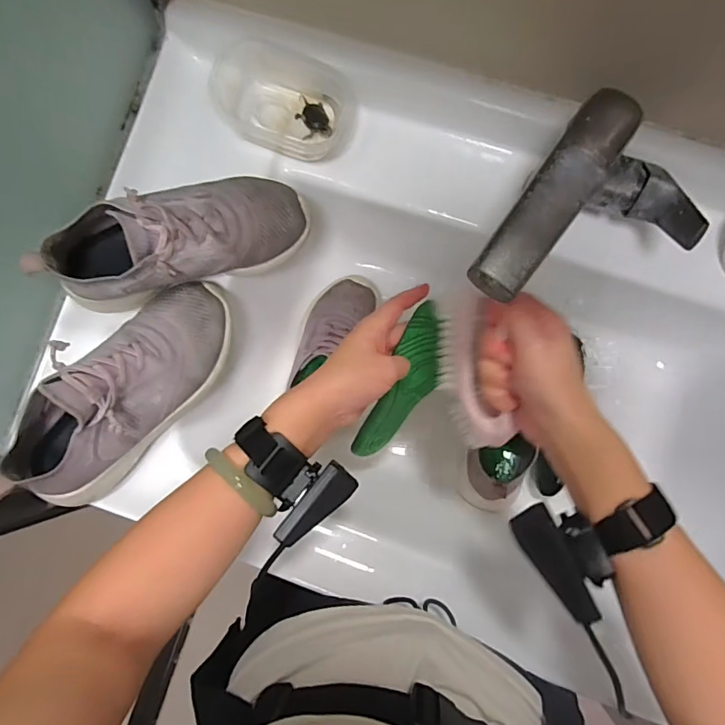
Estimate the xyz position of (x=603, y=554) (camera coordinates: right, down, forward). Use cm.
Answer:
(14.7, 11.7, 28.8)

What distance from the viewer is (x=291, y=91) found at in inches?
18.77

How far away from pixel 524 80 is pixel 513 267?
0.36 meters

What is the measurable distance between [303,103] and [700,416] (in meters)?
0.52

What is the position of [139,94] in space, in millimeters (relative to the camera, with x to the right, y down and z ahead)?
(-221, -266, 469)

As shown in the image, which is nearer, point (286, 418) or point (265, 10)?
point (286, 418)

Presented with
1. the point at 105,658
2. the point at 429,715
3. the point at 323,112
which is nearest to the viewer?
the point at 105,658

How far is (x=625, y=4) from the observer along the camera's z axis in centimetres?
44.7

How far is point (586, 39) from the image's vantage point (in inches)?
18.89

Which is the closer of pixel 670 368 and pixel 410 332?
pixel 410 332

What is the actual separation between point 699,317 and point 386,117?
38.9cm

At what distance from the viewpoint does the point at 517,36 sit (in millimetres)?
509

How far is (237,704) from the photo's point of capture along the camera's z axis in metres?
0.34

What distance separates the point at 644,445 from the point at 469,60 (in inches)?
18.93

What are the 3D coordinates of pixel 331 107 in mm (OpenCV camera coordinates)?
(-31, -255, 472)

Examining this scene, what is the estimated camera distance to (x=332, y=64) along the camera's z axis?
0.45 metres

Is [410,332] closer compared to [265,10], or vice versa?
[410,332]

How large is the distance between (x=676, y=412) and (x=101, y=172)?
648mm

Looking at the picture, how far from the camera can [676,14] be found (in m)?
0.42

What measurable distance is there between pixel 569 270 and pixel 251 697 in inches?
20.99

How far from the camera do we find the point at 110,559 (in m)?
0.29

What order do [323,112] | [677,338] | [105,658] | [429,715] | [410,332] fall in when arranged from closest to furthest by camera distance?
1. [105,658]
2. [429,715]
3. [410,332]
4. [323,112]
5. [677,338]

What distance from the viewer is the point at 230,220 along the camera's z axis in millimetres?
419
